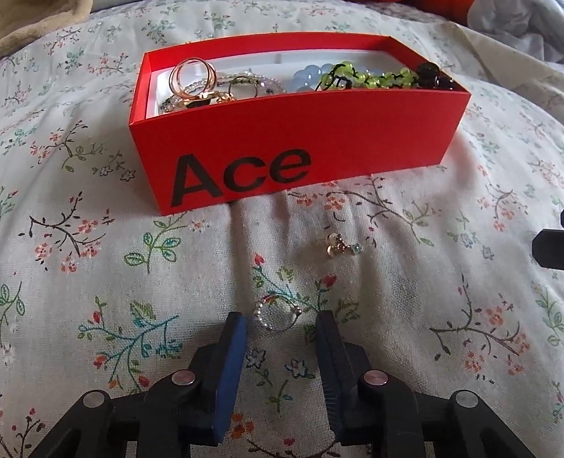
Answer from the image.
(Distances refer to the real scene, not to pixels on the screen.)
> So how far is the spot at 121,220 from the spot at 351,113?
12.5 cm
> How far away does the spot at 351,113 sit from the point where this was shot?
12.9 cm
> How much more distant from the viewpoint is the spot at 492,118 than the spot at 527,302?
13.3 cm
